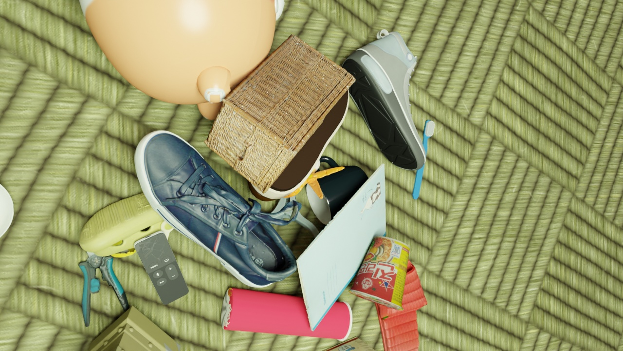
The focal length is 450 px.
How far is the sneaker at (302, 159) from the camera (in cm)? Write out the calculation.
Edge pixels: (252, 194), (348, 103)
Real size across the line of sight: about 22.9 cm
Apparent size = sqrt((348 - 252)^2 + (194 - 103)^2) = 132 px
Depth = focal length * real size / apparent size = 450 * 22.9 / 132 = 78.1 cm
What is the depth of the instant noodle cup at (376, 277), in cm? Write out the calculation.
Edge pixels: (397, 240), (375, 302)
Real size across the line of sight: about 12.0 cm
Apparent size = sqrt((397 - 375)^2 + (302 - 240)^2) = 66 px
Depth = focal length * real size / apparent size = 450 * 12.0 / 66 = 81.8 cm
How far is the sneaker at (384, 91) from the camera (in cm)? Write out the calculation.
Edge pixels: (358, 48), (422, 167)
Real size across the line of sight: about 26.0 cm
Apparent size = sqrt((422 - 358)^2 + (167 - 48)^2) = 135 px
Depth = focal length * real size / apparent size = 450 * 26.0 / 135 = 86.7 cm
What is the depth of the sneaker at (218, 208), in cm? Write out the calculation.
Edge pixels: (135, 167), (293, 256)
Real size across the line of sight: about 25.9 cm
Apparent size = sqrt((293 - 135)^2 + (256 - 167)^2) = 181 px
Depth = focal length * real size / apparent size = 450 * 25.9 / 181 = 64.4 cm
